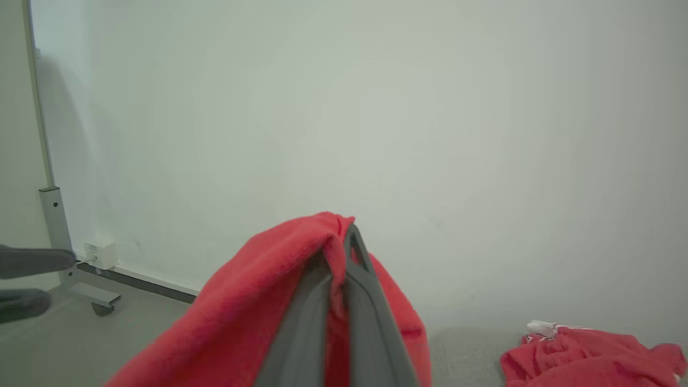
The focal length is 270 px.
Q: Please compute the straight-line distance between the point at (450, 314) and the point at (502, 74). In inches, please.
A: about 22.9 in
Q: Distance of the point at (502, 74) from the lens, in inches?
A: about 20.4 in
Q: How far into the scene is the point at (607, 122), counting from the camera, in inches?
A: about 19.7 in
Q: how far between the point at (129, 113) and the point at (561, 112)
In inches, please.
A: about 42.6 in
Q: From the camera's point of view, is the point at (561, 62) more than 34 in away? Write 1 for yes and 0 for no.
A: 0
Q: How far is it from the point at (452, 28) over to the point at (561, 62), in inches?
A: about 8.8 in
